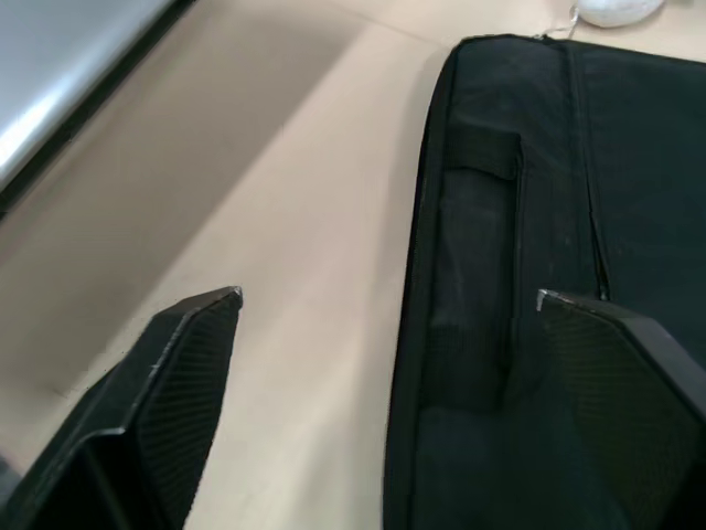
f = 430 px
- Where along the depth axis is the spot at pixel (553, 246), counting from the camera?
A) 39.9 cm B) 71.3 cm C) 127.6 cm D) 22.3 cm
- D
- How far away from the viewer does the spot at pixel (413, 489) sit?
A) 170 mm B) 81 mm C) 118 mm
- A
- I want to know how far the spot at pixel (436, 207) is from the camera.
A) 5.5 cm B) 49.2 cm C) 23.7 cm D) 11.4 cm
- C
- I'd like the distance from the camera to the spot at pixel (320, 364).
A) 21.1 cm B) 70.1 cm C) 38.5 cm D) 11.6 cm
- A
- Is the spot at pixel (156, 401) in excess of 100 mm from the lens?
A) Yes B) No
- B
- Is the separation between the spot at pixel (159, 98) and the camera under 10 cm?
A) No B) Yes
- A
